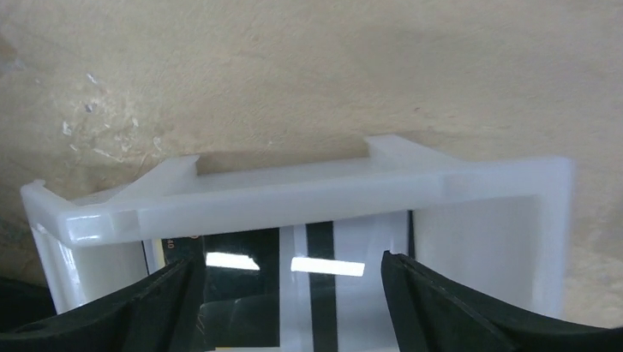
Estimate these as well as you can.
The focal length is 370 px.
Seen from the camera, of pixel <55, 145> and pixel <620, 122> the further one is pixel <620, 122>.
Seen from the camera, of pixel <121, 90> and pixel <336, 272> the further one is pixel <336, 272>.
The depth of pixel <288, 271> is 18.9 centimetres.
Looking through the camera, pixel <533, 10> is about 17.6 centimetres away.
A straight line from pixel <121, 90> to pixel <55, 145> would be 3.9 centimetres long.
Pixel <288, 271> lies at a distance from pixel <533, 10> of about 17.1 centimetres.
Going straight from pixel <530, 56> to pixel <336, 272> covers 14.2 centimetres.
